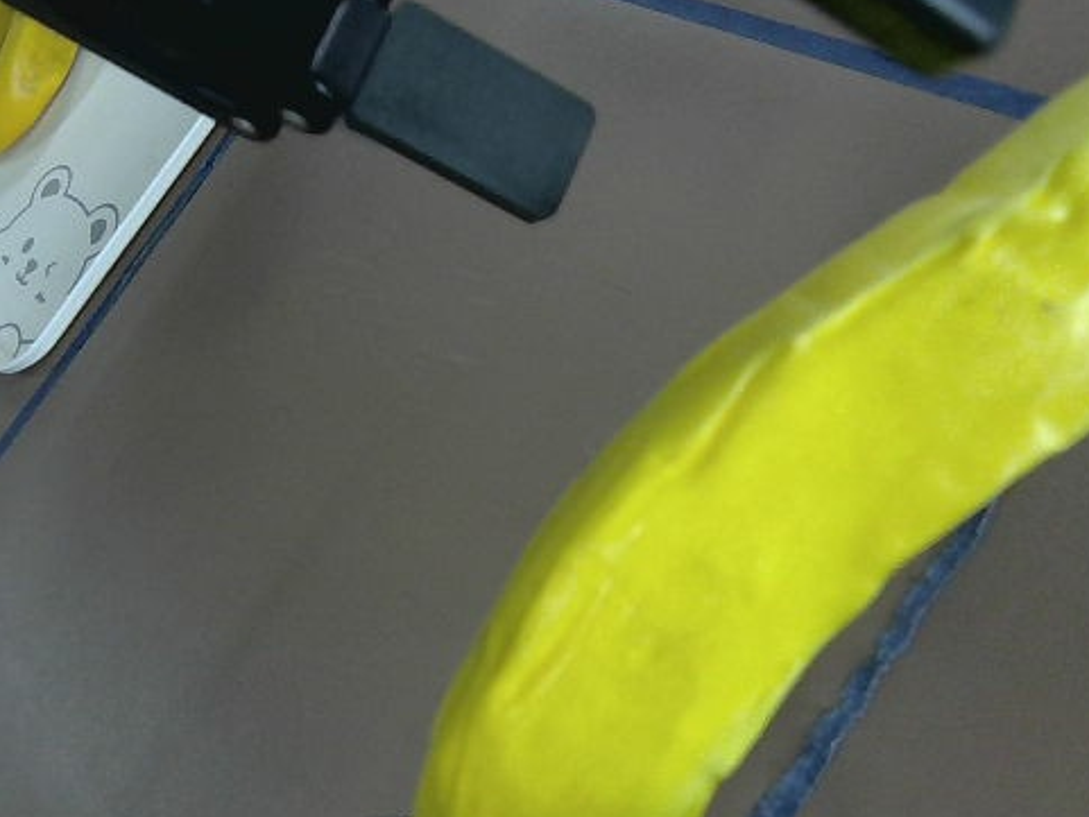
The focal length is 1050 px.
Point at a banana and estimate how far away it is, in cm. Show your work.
Pixel: (972, 336)
Opposite edges: (693, 361), (900, 566)
Size in the image = sqrt((900 - 693)^2 + (566 - 361)^2) = 291 px
Real size ≈ 3.6 cm
Depth = focal length * real size / size in the image = 1050 * 3.6 / 291 = 13.0 cm
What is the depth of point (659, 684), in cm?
12.8
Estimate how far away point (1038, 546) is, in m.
0.281
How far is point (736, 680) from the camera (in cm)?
12.9
